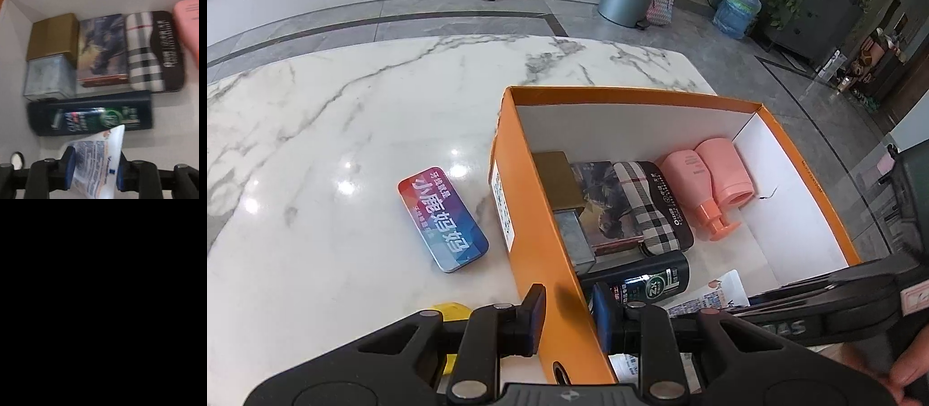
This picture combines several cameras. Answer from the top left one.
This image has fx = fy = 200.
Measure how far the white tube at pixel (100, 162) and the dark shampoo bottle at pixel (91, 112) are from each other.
85mm
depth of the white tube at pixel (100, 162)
119mm
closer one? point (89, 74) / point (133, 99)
point (133, 99)
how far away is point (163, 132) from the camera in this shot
207mm
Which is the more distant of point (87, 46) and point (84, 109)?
point (87, 46)
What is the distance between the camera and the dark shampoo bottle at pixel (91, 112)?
200mm
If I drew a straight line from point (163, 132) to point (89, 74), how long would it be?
103mm
